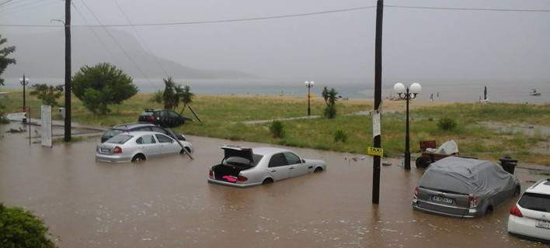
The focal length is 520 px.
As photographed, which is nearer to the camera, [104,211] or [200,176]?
[104,211]

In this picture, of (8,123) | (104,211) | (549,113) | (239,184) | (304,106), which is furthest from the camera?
(304,106)

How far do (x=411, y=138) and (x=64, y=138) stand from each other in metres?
18.5

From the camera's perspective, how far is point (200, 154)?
872 inches

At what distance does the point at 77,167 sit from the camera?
59.3 ft

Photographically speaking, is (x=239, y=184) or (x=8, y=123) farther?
(x=8, y=123)

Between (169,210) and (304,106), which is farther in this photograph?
(304,106)

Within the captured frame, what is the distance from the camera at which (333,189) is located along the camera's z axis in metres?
15.0

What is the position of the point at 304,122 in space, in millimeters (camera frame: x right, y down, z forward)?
(2204, -86, 38406)

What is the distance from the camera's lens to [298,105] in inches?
2484

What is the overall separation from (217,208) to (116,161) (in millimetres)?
7684

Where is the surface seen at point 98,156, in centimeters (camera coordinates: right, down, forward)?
(-650, 121, 1917)

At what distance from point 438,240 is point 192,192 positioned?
22.3 feet

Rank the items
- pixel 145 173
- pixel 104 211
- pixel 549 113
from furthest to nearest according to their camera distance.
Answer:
pixel 549 113, pixel 145 173, pixel 104 211

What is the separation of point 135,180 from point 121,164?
3.07 m

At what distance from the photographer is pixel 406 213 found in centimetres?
1218

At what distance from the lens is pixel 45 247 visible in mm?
6051

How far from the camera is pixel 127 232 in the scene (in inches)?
404

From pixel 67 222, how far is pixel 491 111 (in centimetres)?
4537

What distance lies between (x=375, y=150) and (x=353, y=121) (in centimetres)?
2691

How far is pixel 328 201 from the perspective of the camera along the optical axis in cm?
1340

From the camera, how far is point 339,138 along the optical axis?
2683cm

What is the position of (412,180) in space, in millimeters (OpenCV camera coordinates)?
(4382, 1814, 16562)
